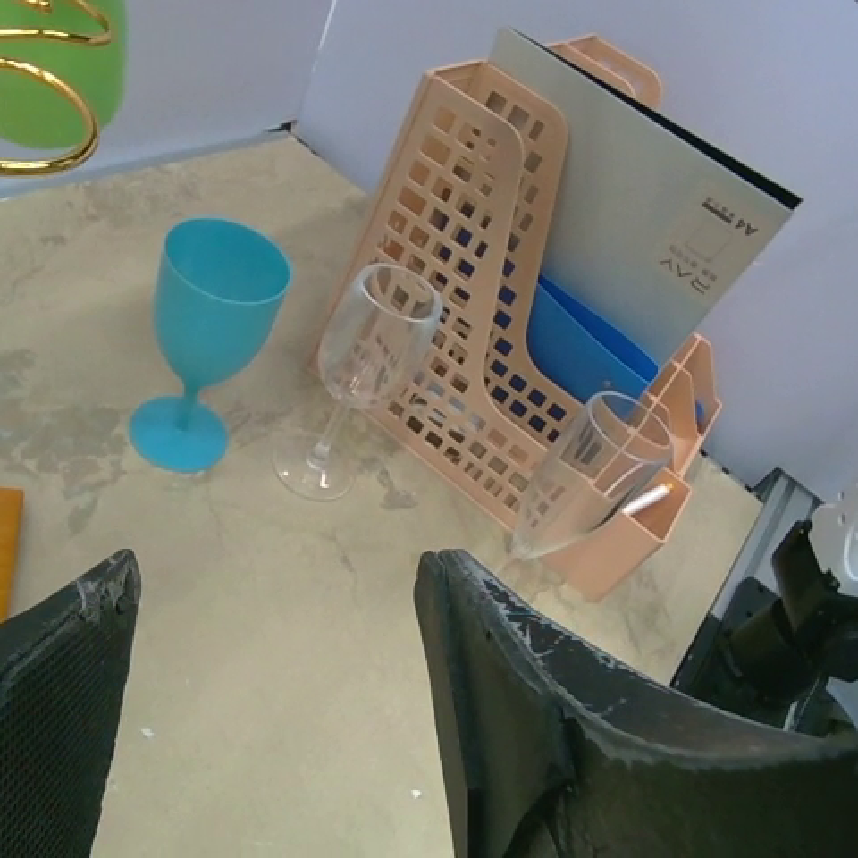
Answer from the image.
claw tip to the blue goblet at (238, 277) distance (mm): 387
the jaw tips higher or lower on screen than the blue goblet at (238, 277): lower
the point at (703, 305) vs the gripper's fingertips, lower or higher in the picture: higher
